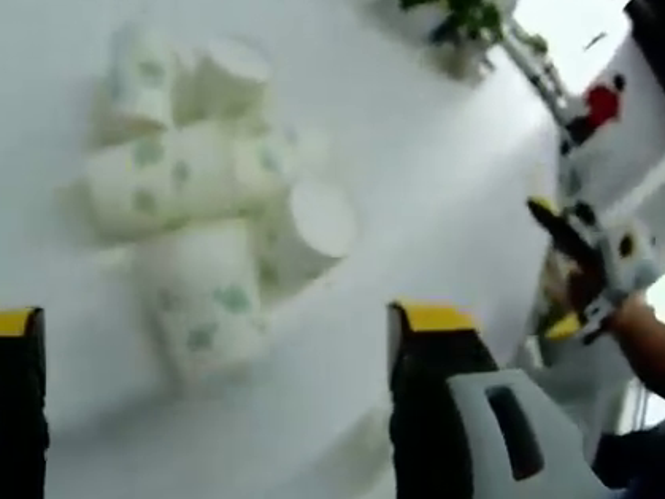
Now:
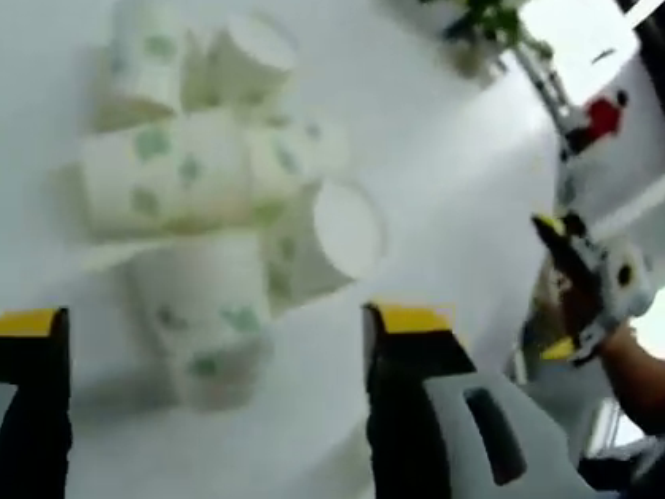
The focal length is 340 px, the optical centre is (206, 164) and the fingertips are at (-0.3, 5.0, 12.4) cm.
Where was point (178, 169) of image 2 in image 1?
[171, 173]
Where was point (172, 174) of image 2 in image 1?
[166, 178]
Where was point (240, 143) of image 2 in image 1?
[225, 150]
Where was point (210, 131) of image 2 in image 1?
[198, 141]
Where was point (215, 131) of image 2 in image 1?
[202, 140]
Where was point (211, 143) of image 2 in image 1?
[199, 151]
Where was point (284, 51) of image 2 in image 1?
[259, 64]
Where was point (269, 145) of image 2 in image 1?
[252, 151]
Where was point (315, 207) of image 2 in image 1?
[291, 198]
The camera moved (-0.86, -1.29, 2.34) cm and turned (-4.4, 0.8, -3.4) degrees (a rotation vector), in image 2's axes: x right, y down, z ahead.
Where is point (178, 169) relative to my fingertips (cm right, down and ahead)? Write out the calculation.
Same point in image 1: (171, 173)
Lens distortion: small
With the camera's turn undone = (171, 173) rotated by (4.4, -0.8, 3.4) degrees = (166, 145)
Disparity in y = 145 - 169 = -24 px
Pixels from centre = 145 - 164 = -19 px
Depth = (focal length * move down - pixels from centre * move ahead) / disparity = (340 * (-1.29) - (-19) * 2.34) / (-24) = (-438.6 - (-44.46)) / (-24) = -394.14 / (-24) = 16.4 cm
Right of the camera = (x - centre x) * depth / focal length = (178 - 206) * 16.4 / 340 = -1.4 cm
Down from the camera = (y - centre y) * depth / focal length = (169 - 164) * 16.4 / 340 = 0.2 cm
From the fingertips = (right, down, depth) - fingertips = (-1.4, 0.2, 16.4) - (-0.3, 5.0, 12.4) = (-1.1, -4.8, 4.0) cm
Would the fingertips close on that exact spot? no
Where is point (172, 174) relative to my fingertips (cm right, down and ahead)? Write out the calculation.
Same point in image 1: (166, 178)
Lens distortion: small
With the camera's turn undone = (166, 178) rotated by (4.4, -0.8, 3.4) degrees = (161, 149)
Disparity in y = 149 - 174 = -25 px
Pixels from centre = 149 - 164 = -15 px
Depth = (focal length * move down - pixels from centre * move ahead) / disparity = (340 * (-1.29) - (-15) * 2.34) / (-25) = (-438.6 - (-35.1)) / (-25) = -403.5 / (-25) = 16.1 cm
Right of the camera = (x - centre x) * depth / focal length = (172 - 206) * 16.1 / 340 = -1.6 cm
Down from the camera = (y - centre y) * depth / focal length = (174 - 164) * 16.1 / 340 = 0.5 cm
From the fingertips = (right, down, depth) - fingertips = (-1.6, 0.5, 16.1) - (-0.3, 5.0, 12.4) = (-1.3, -4.5, 3.7) cm
Would the fingertips close on that exact spot? no
